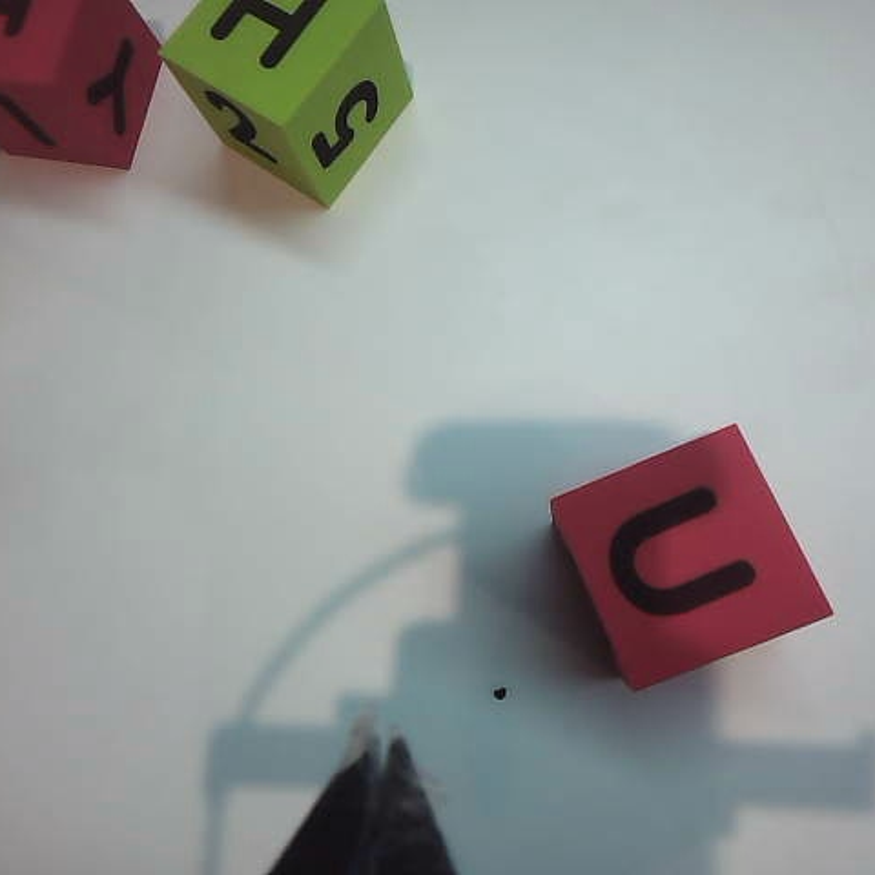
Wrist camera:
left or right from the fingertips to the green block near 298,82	left
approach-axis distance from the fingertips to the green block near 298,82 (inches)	8
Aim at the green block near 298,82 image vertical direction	up
